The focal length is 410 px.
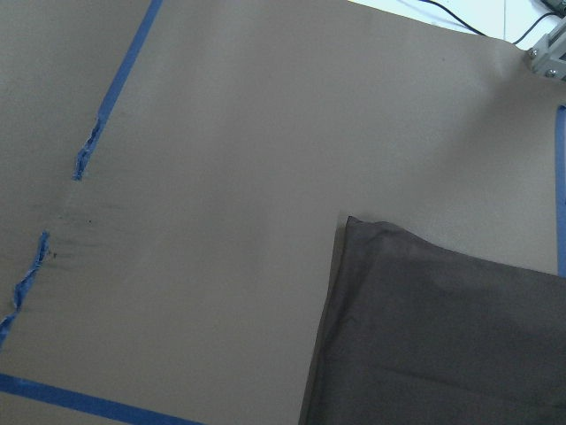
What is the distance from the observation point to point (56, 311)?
279mm

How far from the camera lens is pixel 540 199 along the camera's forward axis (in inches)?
14.27

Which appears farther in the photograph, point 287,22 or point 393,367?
point 287,22

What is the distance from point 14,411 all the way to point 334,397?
0.671 feet

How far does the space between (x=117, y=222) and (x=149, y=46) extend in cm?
16.5

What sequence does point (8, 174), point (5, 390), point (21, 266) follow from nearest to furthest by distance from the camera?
point (5, 390)
point (21, 266)
point (8, 174)

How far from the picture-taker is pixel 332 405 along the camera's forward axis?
0.278 meters

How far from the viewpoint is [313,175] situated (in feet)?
1.120

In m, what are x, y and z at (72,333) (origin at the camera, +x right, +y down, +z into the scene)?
(-0.142, 0.079, 0.276)

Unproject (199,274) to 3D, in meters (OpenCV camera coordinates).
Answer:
(-0.061, 0.043, 0.300)

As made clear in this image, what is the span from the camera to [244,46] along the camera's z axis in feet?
1.238

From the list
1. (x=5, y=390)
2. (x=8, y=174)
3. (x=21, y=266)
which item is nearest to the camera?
(x=5, y=390)

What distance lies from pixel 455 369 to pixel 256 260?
0.541 ft

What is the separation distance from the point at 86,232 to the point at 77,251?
0.58 inches

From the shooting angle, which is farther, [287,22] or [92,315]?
[287,22]

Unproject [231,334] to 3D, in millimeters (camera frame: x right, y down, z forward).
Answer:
(-37, 84, 289)

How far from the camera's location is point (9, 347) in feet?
0.877

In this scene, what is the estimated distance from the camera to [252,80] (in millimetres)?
366

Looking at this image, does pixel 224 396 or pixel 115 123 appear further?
pixel 115 123

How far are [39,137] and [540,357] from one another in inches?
16.61

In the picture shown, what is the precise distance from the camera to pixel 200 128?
34.2 cm

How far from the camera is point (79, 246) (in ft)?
0.971

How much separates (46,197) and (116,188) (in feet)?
0.163
